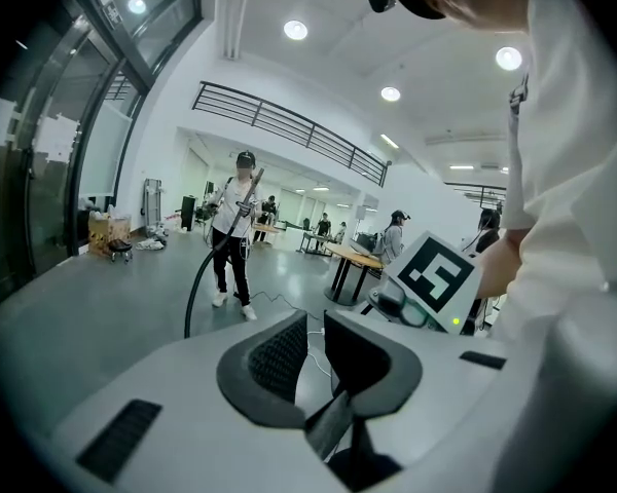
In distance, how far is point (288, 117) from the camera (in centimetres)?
353.6

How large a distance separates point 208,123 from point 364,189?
522.4cm

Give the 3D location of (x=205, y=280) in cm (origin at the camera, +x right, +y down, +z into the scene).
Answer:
(-140.1, 47.6, 188.5)

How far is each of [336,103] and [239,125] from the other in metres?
3.38

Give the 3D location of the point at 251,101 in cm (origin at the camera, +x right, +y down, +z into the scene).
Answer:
(-156.4, -384.2, 304.8)

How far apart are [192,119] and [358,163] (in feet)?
17.12

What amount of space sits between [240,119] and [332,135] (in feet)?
9.14

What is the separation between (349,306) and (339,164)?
425.8 centimetres

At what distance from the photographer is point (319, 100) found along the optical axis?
12.379ft

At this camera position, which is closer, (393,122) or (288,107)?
(288,107)

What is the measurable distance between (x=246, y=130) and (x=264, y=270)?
11.392 ft

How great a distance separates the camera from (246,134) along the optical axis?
324.3 centimetres

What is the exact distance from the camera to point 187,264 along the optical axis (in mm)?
2101

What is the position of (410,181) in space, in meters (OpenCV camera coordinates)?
(3.697, -2.353, 4.705)

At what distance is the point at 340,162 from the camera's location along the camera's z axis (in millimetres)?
4586

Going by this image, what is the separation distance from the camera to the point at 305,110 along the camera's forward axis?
372.9 centimetres

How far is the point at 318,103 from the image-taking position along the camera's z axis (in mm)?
3802

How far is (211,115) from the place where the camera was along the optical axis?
8.973 ft

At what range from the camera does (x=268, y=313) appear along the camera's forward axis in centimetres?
173.3

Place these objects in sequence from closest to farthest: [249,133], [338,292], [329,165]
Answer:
1. [338,292]
2. [249,133]
3. [329,165]

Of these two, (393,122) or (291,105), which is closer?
(291,105)

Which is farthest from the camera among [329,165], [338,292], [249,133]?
[329,165]
